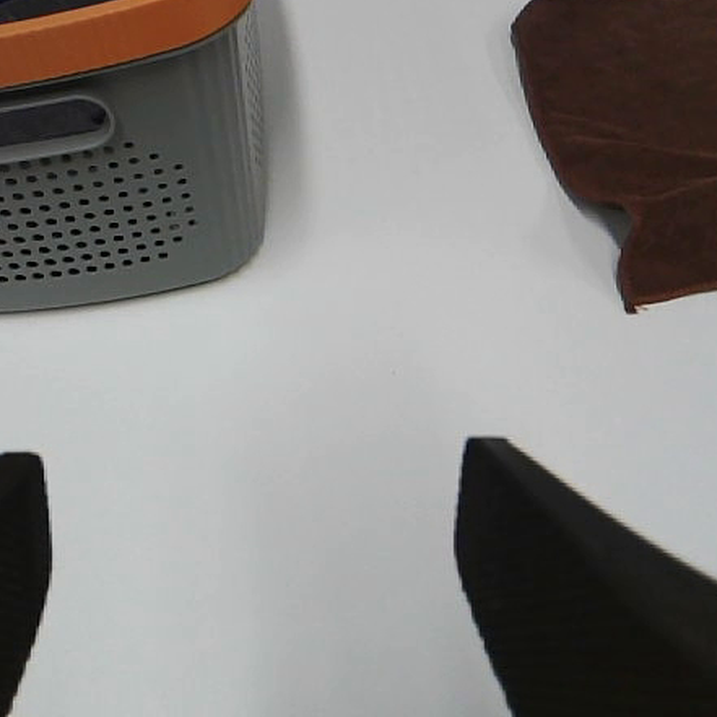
The grey basket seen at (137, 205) lies roughly 0.309 meters from the fingertips.
